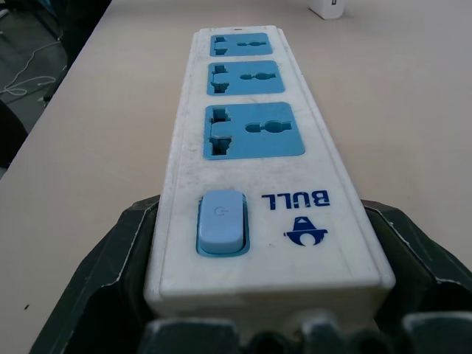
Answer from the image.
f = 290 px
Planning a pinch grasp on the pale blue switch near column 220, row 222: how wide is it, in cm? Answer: Just about 1.1 cm.
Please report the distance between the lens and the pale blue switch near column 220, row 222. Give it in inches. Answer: It's about 2.7 in away.
